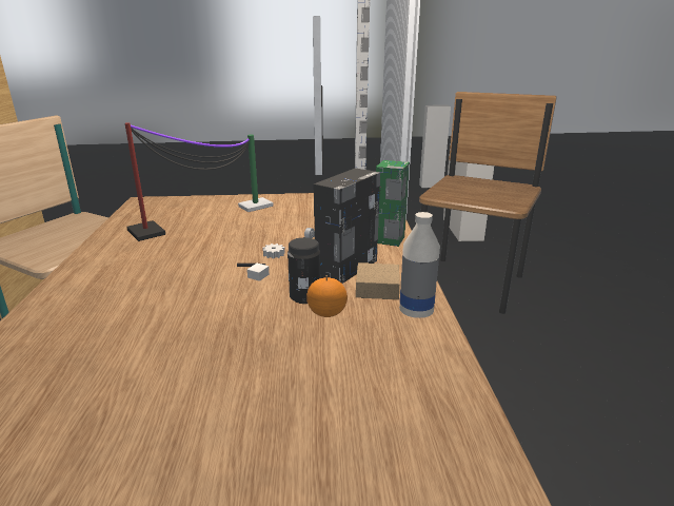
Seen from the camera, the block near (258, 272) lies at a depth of 1075 millimetres.
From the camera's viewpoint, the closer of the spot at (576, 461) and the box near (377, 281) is the box near (377, 281).
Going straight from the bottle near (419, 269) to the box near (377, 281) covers 122 millimetres.
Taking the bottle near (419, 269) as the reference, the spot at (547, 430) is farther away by 627 millimetres.
